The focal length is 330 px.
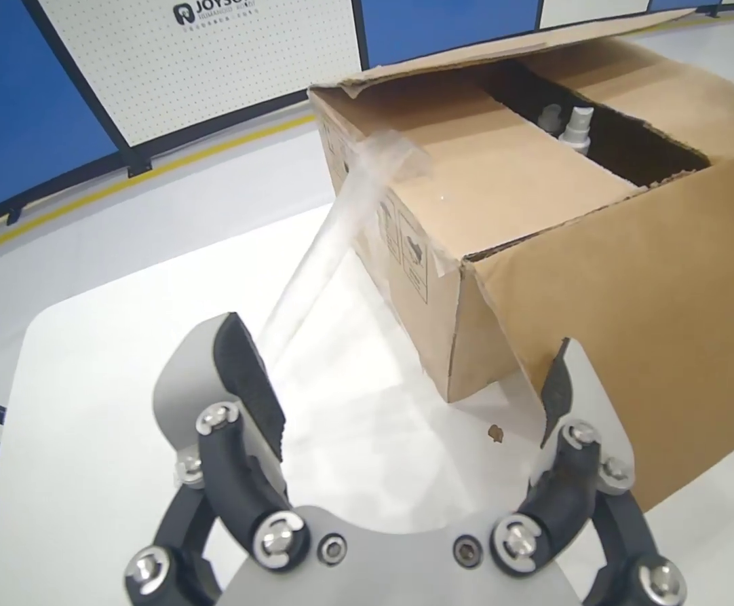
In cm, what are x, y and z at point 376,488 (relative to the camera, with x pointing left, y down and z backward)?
(-0.7, 13.9, -23.1)

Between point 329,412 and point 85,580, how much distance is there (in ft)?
0.710

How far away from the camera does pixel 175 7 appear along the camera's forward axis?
5.152 feet

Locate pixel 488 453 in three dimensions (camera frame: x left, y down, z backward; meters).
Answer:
(-0.092, 0.115, -0.232)

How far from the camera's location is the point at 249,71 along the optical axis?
6.203 ft

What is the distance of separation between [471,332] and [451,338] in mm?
12

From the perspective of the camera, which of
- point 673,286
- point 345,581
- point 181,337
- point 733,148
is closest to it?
point 345,581

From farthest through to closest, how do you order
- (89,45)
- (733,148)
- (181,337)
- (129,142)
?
(129,142) → (89,45) → (181,337) → (733,148)

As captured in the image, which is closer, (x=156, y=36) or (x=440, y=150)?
(x=440, y=150)

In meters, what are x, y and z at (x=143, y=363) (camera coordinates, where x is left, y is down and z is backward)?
(0.226, 0.061, -0.336)

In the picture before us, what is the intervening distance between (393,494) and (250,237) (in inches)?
13.58

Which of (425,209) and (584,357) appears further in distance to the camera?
(425,209)

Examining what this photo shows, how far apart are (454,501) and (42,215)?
8.042ft

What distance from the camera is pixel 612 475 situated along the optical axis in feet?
0.231

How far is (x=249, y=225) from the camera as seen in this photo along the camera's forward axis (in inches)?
57.65

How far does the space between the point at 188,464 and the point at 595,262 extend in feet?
0.507

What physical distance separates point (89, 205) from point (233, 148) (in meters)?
0.798

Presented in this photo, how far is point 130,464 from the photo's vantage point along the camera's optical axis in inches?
10.79

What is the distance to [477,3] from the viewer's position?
2.084 meters

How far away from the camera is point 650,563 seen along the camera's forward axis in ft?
0.181

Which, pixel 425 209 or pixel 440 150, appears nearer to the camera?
pixel 425 209

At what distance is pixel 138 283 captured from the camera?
0.409 meters

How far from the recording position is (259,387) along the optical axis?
109 millimetres
